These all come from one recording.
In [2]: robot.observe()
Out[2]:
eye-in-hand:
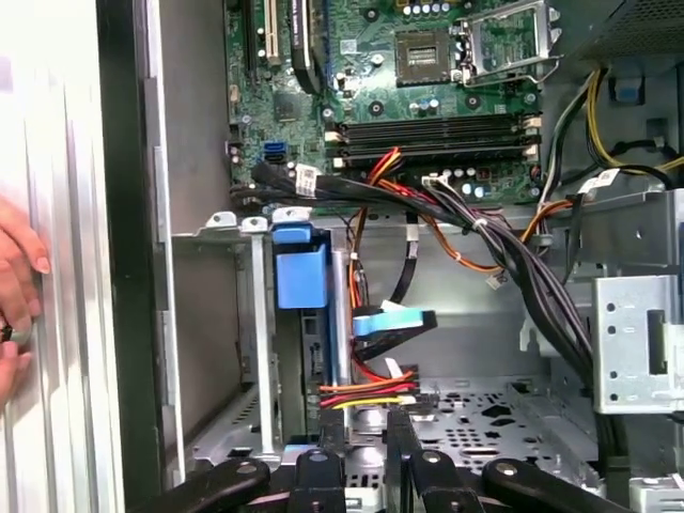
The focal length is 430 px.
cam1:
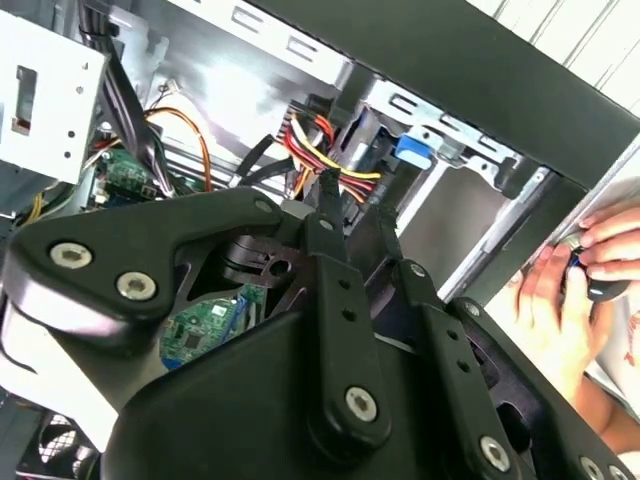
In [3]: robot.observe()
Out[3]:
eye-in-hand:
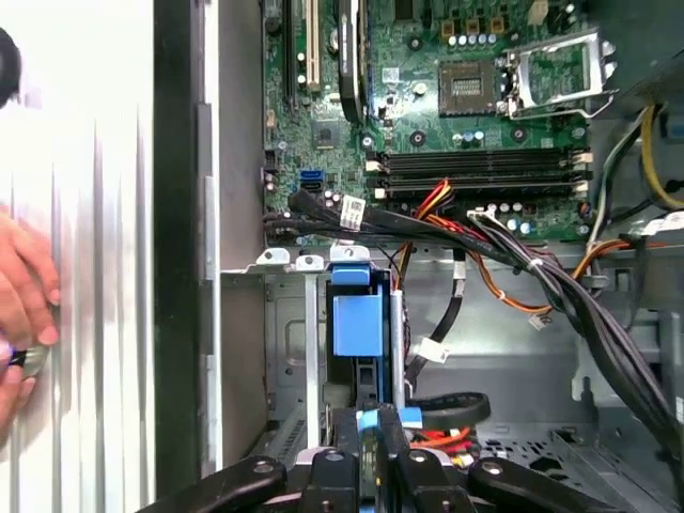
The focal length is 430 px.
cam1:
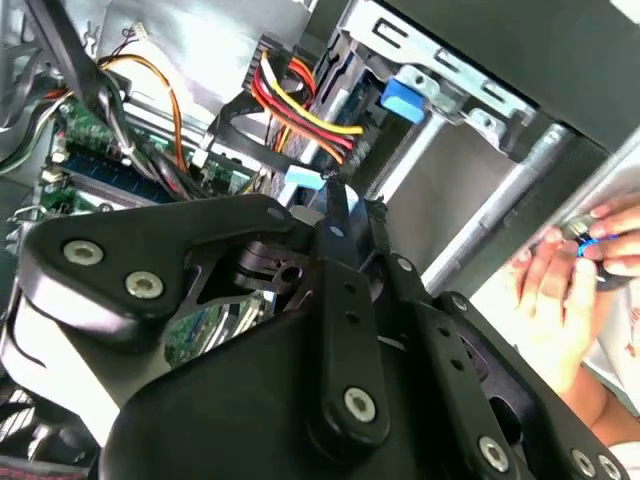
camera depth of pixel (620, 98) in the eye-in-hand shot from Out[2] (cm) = 32.6
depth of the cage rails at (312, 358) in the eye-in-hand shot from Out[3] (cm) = 18.8
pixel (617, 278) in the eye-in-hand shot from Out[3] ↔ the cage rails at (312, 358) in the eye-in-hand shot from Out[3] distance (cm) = 21.2
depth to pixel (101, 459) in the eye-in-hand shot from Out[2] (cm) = 38.2
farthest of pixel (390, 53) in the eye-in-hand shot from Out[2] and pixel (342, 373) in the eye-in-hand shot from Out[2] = pixel (390, 53) in the eye-in-hand shot from Out[2]
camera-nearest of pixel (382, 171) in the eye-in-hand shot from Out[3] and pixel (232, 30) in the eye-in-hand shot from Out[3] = pixel (232, 30) in the eye-in-hand shot from Out[3]
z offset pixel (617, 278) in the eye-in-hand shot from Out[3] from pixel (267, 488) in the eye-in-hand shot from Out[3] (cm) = 17.5
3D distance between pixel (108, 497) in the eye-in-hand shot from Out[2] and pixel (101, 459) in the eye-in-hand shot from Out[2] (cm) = 3.6
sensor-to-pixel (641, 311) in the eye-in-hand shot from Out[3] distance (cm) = 30.5
